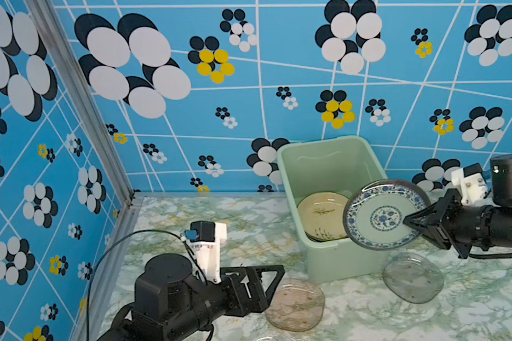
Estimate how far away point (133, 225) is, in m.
1.166
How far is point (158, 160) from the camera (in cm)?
117.9
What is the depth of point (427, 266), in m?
1.053
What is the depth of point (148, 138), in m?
1.114
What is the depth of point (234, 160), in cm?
118.1
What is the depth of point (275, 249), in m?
1.101
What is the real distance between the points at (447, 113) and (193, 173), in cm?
73.7
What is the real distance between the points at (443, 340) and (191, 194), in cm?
82.0
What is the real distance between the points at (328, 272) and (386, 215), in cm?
35.1
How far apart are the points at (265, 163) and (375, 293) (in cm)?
49.0
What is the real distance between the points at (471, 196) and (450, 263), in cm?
48.4
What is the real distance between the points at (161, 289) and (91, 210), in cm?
74.5
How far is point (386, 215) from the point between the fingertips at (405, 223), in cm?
3.6
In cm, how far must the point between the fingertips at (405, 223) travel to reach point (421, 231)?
5.9
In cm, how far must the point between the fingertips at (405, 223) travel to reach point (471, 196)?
11.3
